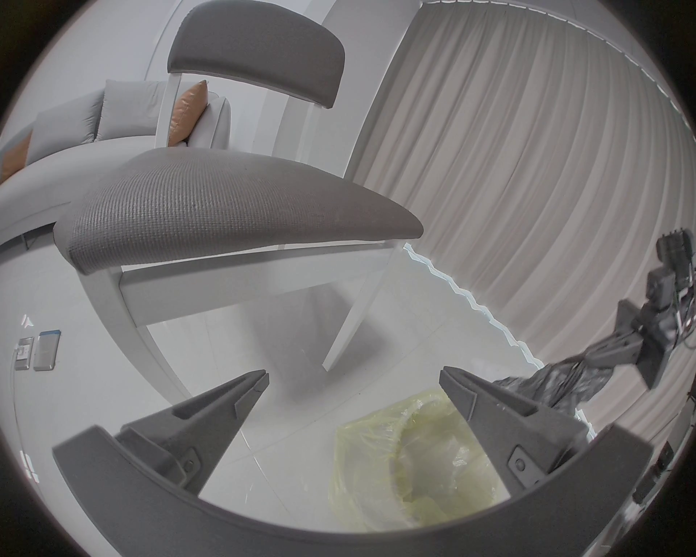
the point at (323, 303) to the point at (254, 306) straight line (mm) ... 254
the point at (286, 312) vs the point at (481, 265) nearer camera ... point at (286, 312)
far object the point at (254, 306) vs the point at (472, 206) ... point at (472, 206)
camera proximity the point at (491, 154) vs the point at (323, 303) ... point at (323, 303)
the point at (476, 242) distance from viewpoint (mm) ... 1209
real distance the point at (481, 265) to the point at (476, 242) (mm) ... 177
